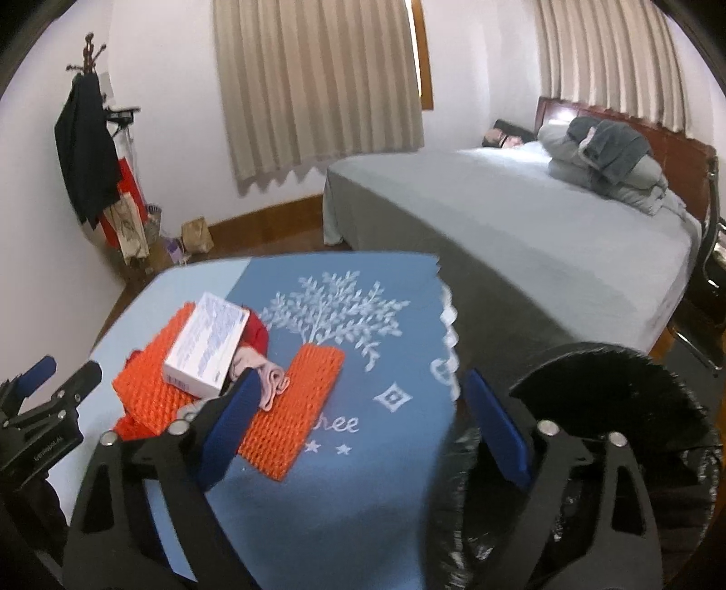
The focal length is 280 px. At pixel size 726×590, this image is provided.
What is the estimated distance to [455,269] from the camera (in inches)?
25.87

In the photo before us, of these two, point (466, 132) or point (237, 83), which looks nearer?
point (237, 83)

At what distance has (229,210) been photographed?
1.921 m

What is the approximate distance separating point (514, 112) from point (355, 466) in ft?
10.302

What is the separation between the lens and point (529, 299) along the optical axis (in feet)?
1.451

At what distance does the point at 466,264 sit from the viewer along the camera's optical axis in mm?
608

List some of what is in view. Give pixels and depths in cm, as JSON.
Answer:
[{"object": "blue cloth", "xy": [363, 476], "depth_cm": 18.5}]

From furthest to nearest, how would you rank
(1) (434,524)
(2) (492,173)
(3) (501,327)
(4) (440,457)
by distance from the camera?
(2) (492,173) > (3) (501,327) > (4) (440,457) > (1) (434,524)

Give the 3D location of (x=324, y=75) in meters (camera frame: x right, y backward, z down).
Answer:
(-0.293, -1.539, -1.626)

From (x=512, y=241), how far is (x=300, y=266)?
1.495 ft

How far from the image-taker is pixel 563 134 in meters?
0.972

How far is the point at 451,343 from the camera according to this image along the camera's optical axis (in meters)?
0.314

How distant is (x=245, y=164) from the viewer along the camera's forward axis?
1723 mm

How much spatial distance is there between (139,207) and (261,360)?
4.900 feet

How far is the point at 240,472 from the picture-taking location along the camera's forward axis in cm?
18.8

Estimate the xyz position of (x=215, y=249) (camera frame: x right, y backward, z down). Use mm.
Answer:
(-1170, -1942, -381)

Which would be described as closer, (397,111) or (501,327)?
(501,327)

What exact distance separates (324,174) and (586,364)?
2.170m
